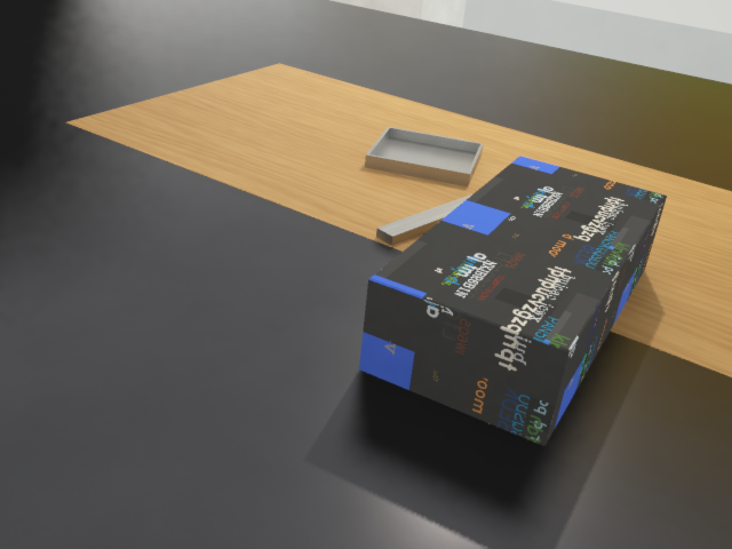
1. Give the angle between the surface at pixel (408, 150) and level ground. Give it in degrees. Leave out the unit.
0
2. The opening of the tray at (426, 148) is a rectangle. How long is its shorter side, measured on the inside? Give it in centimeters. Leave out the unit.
7.2
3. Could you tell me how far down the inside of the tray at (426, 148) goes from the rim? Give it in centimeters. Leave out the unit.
0.9
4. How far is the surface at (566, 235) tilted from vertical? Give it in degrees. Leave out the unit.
90
